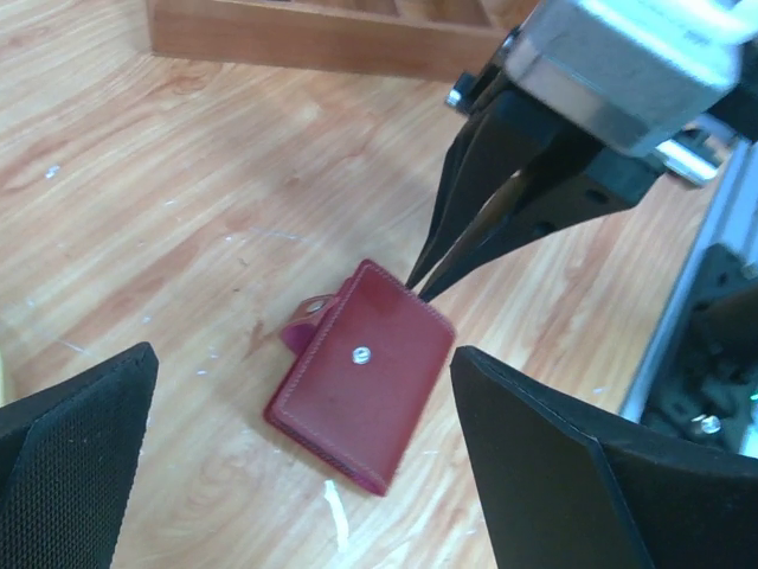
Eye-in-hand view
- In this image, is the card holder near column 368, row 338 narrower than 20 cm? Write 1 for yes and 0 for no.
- 1
